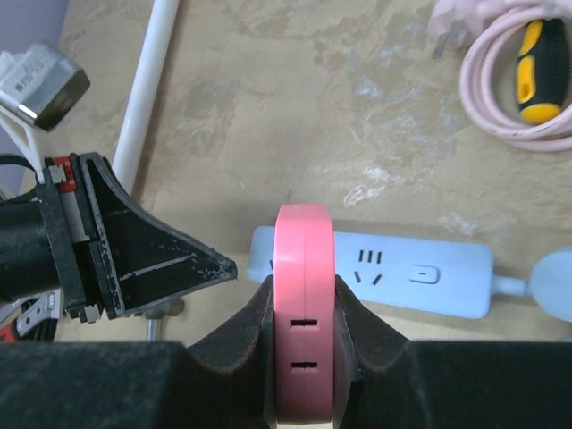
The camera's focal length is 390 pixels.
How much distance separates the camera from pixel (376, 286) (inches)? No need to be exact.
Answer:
Somewhere near 10in.
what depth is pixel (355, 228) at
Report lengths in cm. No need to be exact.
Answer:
Close to 29cm.
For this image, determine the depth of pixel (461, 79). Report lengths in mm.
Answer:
The camera is 248mm from pixel (461, 79).
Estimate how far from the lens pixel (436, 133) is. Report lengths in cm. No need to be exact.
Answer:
Roughly 27cm from the viewpoint.
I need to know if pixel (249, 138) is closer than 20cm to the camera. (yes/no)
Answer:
No
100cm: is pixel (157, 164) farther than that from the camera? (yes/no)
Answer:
No
